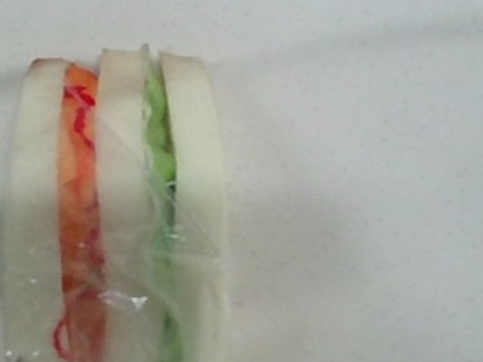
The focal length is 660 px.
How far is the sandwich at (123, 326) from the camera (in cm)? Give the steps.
Actual size ~ 4.5 cm
Edges: (5, 329), (226, 324)
Size in pixels = sqrt((226 - 5)**2 + (329 - 324)**2) = 221 px
Distance = focal length * actual size / size in pixels = 660 * 4.5 / 221 = 13.4 cm
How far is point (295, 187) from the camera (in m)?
0.19
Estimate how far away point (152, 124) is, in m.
0.15
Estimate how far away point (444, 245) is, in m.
0.19
